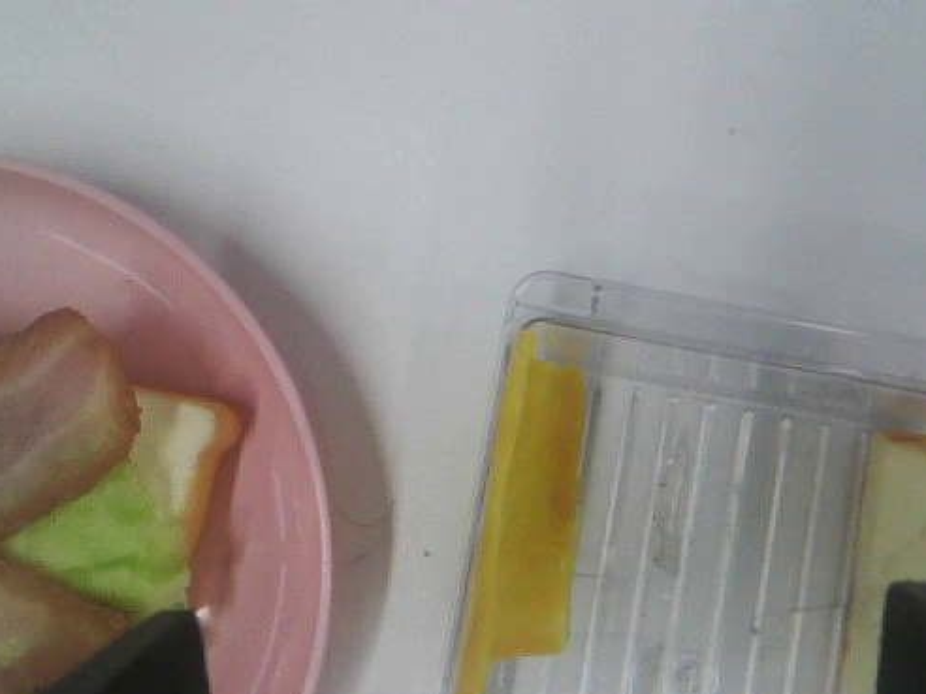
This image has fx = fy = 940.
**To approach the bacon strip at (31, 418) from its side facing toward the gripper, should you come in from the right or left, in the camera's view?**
Right.

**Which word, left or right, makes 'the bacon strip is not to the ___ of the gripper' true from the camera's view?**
Right.

